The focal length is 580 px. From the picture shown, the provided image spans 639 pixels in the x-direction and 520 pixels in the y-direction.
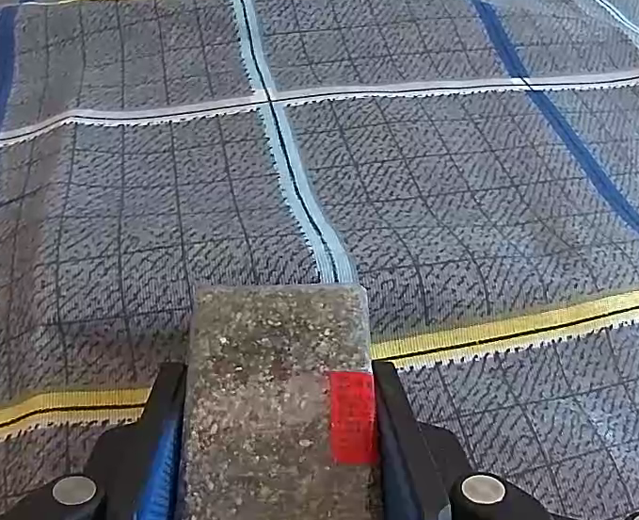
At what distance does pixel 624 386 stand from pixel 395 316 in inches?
2.57

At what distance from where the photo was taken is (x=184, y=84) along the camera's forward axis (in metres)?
0.203

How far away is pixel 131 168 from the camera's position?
6.85 inches

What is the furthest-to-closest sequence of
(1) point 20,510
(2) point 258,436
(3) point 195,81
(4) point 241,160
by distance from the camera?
(3) point 195,81 > (4) point 241,160 > (2) point 258,436 > (1) point 20,510

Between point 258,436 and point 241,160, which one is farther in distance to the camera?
point 241,160

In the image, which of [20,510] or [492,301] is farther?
[492,301]

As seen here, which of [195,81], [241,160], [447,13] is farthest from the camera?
[447,13]

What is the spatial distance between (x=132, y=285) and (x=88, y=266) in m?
0.015

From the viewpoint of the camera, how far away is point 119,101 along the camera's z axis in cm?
19.4

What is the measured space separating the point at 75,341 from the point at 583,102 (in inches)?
7.99

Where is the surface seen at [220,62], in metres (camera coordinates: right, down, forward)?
(-0.038, -0.076, 0.213)

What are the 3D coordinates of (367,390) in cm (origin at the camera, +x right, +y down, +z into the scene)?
(0.9, 2.4, 10.4)

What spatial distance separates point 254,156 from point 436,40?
0.349ft

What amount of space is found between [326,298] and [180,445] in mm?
41

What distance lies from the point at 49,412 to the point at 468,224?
0.124 m

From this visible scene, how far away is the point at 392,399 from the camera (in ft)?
0.335

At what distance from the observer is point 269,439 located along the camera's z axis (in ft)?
0.321

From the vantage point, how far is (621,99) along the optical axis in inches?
8.51

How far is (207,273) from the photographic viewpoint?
5.92 inches

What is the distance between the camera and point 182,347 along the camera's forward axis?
0.136m

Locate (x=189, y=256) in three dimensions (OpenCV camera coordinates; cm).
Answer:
(-3.5, -0.1, 15.4)

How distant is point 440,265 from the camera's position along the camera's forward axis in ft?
0.514

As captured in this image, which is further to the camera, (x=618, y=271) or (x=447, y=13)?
(x=447, y=13)
